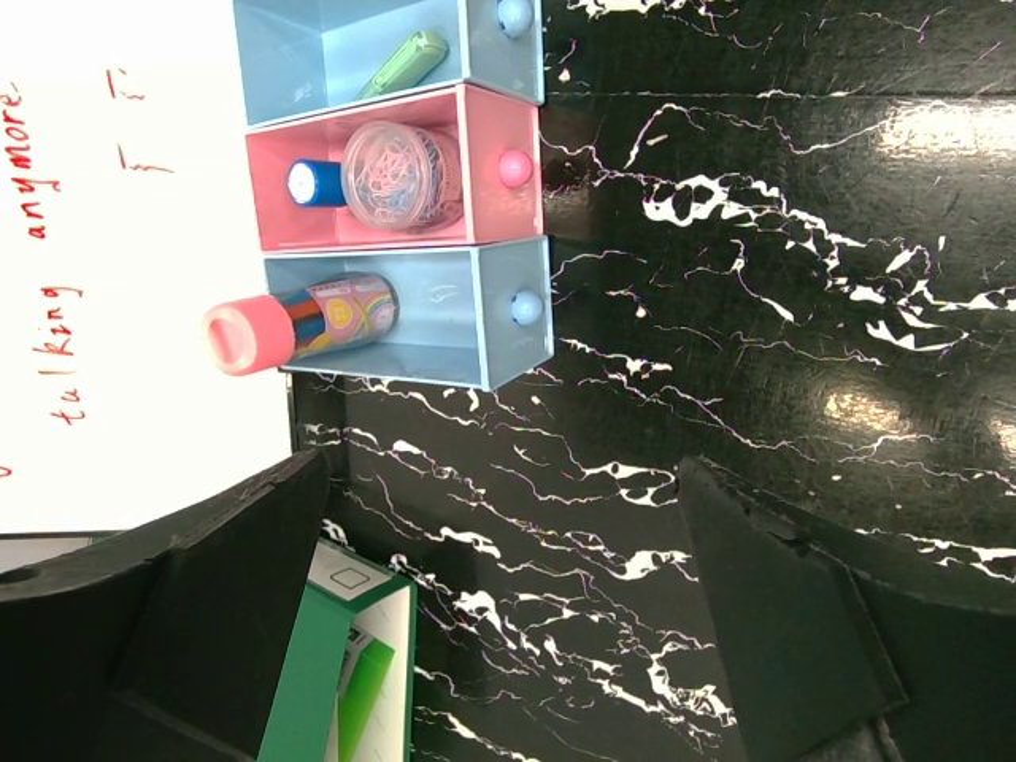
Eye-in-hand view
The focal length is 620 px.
To get to the pink bin at (475, 127), must the pink-capped cylinder move right or left in the picture? -> right
Does the blue-capped tube have to move left or right to be centred horizontally in the picture? -> right
Is the blue-capped tube thinner than 2cm in width? -> no
Which way, up or down in the image, would the pink-capped cylinder have to slide to end up at the blue-capped tube? -> up
From the pink bin at (475, 127), in which camera directions and by how much does the green stick at (402, 64) lie? Left/right, up/down, forward/back please. Answer in centimeters. Use signs: + is right and down and forward. -> (-4.5, -6.1, +5.7)
